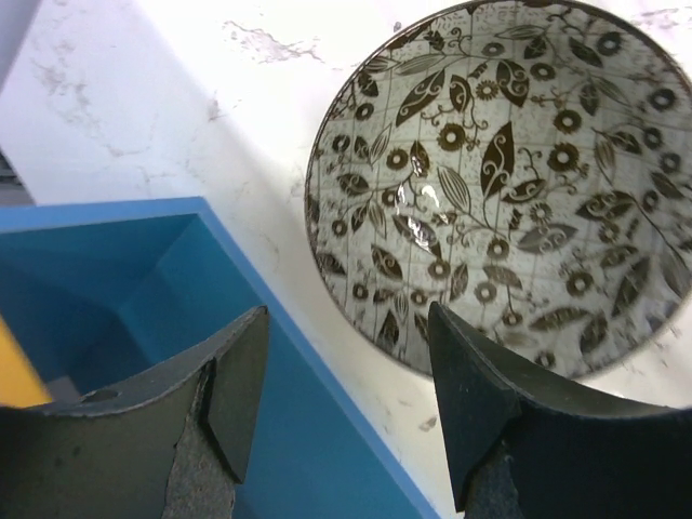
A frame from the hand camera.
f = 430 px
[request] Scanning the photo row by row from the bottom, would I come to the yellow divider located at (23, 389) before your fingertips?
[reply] yes
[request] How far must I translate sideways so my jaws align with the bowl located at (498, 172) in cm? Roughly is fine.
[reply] right: 6
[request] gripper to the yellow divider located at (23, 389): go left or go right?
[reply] left
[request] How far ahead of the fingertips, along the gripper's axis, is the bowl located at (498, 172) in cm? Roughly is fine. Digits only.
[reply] 5
